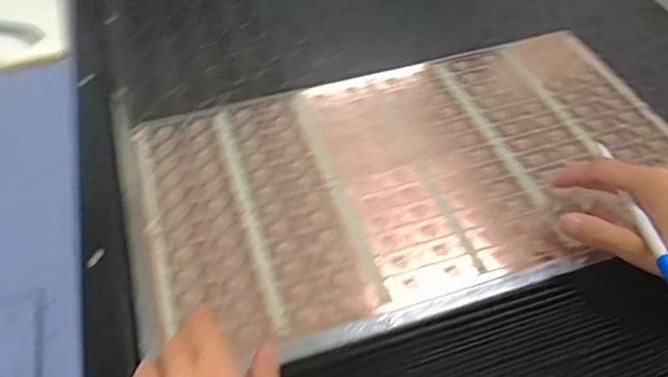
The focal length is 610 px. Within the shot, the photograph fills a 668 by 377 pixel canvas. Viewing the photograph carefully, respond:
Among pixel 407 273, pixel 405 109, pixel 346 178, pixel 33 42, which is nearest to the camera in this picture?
pixel 407 273

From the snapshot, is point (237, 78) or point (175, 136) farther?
point (237, 78)

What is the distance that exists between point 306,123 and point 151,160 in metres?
0.159

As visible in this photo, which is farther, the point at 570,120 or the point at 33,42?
the point at 33,42

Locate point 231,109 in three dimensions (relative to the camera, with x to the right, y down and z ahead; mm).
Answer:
(-110, -85, 661)

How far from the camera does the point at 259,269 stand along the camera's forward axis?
0.506 meters

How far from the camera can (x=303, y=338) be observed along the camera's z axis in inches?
17.96

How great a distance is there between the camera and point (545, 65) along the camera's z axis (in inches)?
26.75

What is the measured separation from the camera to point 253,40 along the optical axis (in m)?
0.752

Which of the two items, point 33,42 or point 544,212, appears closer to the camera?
point 544,212

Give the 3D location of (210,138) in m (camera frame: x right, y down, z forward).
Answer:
(-0.125, -0.051, 0.624)

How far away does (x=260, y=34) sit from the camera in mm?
768

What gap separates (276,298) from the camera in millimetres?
483

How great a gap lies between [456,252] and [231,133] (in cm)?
26.4

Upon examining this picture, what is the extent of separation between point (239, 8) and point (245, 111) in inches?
8.45

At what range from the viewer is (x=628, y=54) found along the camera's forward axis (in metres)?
0.706

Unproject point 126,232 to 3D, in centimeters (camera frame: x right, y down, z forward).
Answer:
(-18.6, 3.9, 55.1)

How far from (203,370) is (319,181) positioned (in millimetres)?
253

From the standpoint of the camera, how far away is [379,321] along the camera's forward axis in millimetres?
468

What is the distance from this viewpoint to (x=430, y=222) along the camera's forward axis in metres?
0.536

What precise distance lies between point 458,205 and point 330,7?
379 mm

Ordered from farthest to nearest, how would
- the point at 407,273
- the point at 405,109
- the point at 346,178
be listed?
the point at 405,109 > the point at 346,178 > the point at 407,273

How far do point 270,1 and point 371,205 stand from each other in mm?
381
